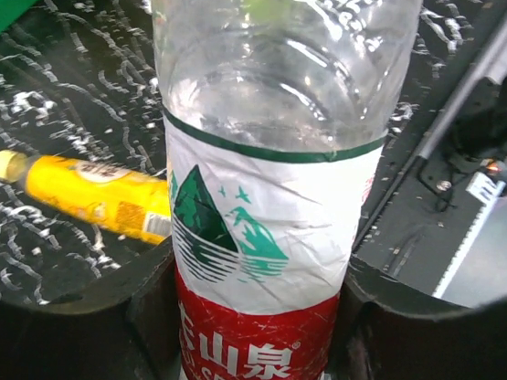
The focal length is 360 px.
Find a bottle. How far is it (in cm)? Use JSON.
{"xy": [123, 201], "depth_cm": 35.1}
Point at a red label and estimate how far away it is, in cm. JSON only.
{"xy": [241, 357], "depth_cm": 8.4}
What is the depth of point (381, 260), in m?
0.46
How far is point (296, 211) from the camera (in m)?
0.07
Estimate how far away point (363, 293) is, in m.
0.08
